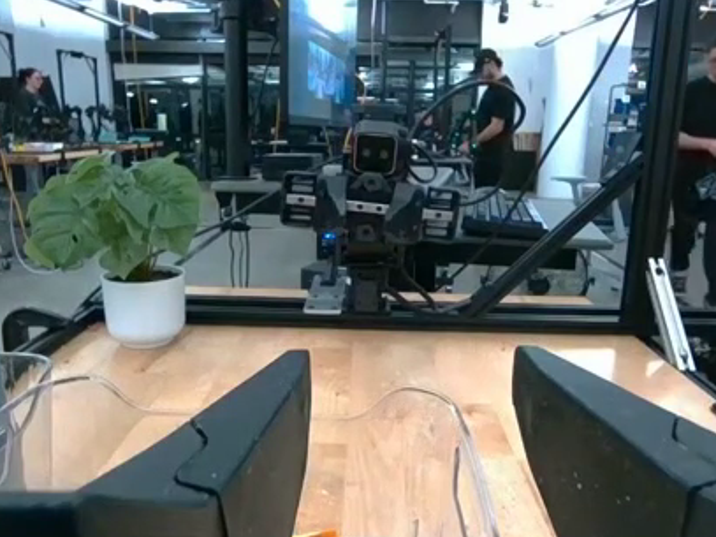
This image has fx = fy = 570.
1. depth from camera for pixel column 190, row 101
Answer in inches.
roughly 194.7in
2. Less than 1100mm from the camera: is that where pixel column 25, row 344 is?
yes
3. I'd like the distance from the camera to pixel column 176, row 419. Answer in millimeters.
roughly 520mm
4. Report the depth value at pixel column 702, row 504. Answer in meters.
roughly 0.056m
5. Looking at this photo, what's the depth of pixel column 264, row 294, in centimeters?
roughly 85.7cm
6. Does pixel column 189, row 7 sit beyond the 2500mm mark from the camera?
yes
